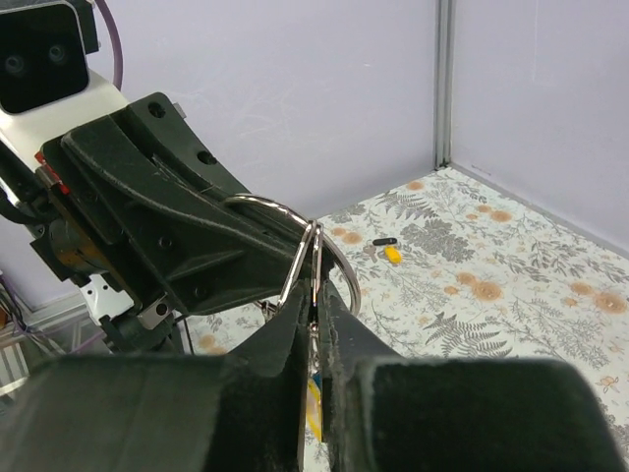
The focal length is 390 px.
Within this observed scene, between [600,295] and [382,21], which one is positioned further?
[382,21]

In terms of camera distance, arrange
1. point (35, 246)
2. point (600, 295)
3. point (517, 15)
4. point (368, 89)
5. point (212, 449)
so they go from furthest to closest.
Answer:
point (368, 89) > point (517, 15) > point (600, 295) > point (35, 246) > point (212, 449)

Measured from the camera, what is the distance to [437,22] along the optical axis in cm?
82.7

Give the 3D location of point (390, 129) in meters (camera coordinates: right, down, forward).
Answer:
(0.175, -0.267, 0.923)

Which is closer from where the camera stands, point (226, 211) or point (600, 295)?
point (226, 211)

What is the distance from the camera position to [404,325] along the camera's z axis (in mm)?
599

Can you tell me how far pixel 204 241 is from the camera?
0.17 meters

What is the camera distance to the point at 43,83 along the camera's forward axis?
0.561ft

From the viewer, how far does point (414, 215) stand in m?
0.82

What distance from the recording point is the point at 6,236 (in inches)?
27.56

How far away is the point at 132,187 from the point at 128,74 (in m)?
0.61

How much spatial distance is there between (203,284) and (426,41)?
33.49 inches

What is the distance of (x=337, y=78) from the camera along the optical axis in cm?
80.7

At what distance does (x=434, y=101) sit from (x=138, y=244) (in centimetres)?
90.6

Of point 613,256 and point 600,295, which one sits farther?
point 613,256

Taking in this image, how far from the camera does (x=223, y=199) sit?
0.17 metres

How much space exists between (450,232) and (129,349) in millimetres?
593

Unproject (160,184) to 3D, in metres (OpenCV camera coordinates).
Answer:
(-0.068, -0.024, 0.166)

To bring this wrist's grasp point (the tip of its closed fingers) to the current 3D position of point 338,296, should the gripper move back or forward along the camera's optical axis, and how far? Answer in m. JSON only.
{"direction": "back", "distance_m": 0.025}

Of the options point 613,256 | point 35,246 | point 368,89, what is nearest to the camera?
point 35,246

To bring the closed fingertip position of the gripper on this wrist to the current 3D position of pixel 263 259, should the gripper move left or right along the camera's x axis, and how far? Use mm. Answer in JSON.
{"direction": "left", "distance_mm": 22}

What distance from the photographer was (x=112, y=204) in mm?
168

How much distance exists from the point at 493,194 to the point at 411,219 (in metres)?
0.20

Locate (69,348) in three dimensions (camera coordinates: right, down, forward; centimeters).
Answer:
(-46.7, 20.3, 71.4)

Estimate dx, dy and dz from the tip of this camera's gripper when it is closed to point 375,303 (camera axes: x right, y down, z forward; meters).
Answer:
(0.098, 0.087, 0.497)

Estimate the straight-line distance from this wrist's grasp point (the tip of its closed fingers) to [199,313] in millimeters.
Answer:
74

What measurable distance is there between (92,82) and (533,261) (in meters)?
0.69
